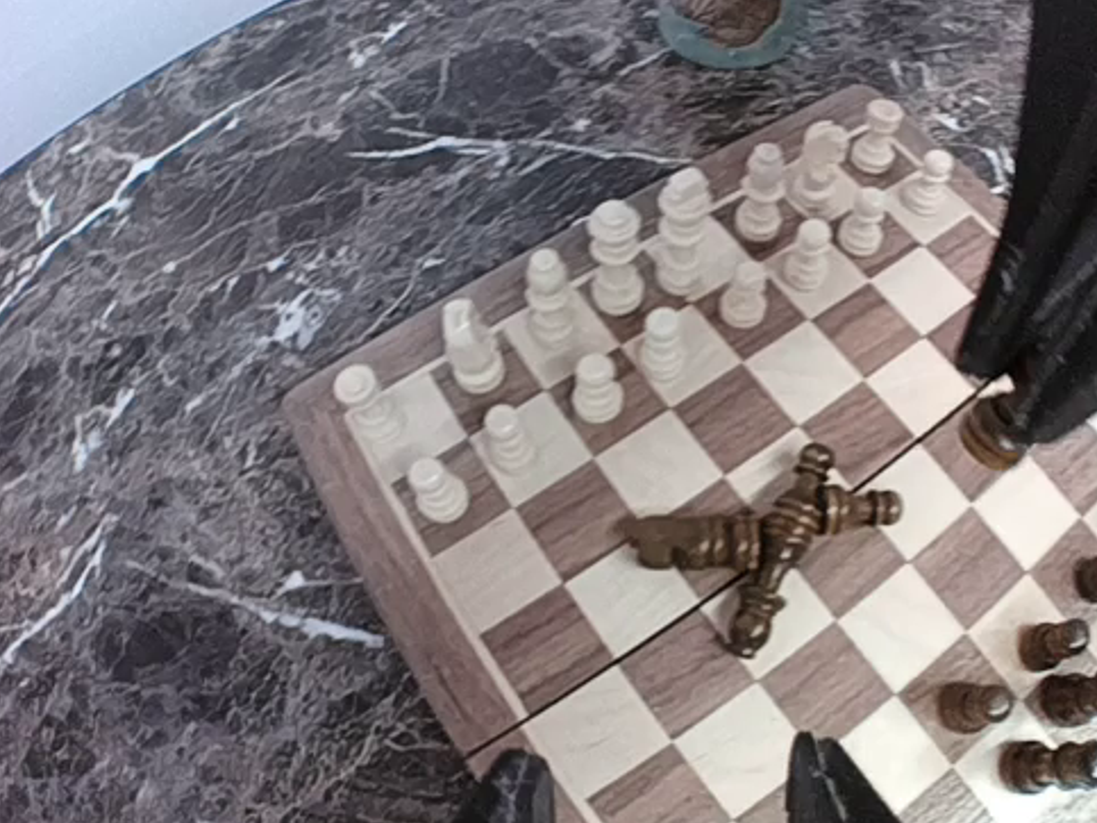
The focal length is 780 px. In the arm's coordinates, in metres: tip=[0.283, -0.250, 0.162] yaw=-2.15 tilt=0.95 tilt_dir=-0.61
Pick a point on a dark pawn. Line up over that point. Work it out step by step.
Dark pawn: pixel (1032, 769)
Where the gripper would land: (655, 778)
Gap right in the picture ≈ 0.109 m
Gap up in the picture ≈ -0.009 m
Picture right, in the arm's axes = (cos(yaw), sin(yaw)) = (cos(-2.15), sin(-2.15)) = (-0.547, -0.837)
Picture up, in the arm's axes = (-sin(yaw), cos(yaw)) = (0.837, -0.547)
Move = gap right * picture right + gap up * picture up = 0.109 * (-0.547, -0.837) + (-0.009) * (0.837, -0.547) = (-0.067, -0.086) m
New position = tip + move = (0.283, -0.250) + (-0.067, -0.086) = (0.216, -0.336) m
Length of the move = sqrt((-0.067)^2 + (-0.086)^2) = 0.109 m
Lined up to begin with (within 0.02 m)? 0.109 >= 0.02, so no
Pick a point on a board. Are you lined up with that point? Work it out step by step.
Board: pixel (564, 651)
Where the gripper would land: (655, 778)
Gap right in the picture ≈ -0.026 m
Gap up in the picture ≈ 0.038 m
Picture right, in the arm's axes = (cos(yaw), sin(yaw)) = (cos(-2.15), sin(-2.15)) = (-0.547, -0.837)
Picture up, in the arm's axes = (-sin(yaw), cos(yaw)) = (0.837, -0.547)
Move = gap right * picture right + gap up * picture up = -0.026 * (-0.547, -0.837) + 0.038 * (0.837, -0.547) = (0.046, 0.001) m
New position = tip + move = (0.283, -0.250) + (0.046, 0.001) = (0.329, -0.249) m
Length of the move = sqrt(0.046^2 + 0.001^2) = 0.046 m
Lined up (within 0.02 m)? 0.046 >= 0.02, so no
